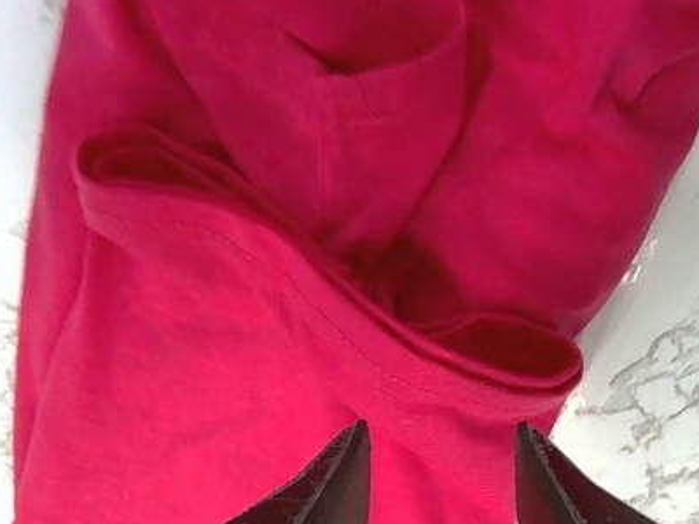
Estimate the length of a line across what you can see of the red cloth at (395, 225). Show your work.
Actual size ≈ 18.3 cm
Opposite edges: (54, 72), (591, 313)
Apparent size = √((591 - 54)² + (313 - 72)²) = 589 px
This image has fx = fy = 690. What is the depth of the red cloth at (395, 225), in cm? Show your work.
Distance from the camera = focal length × actual size / apparent size = 690 × 18.3 / 589 = 21.4 cm
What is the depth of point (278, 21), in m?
0.185
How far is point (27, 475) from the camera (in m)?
0.274
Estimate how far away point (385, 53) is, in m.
0.186
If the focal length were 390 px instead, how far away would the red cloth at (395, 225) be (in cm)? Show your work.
Distance from the camera = focal length × actual size / apparent size = 390 × 18.3 / 589 = 12.1 cm
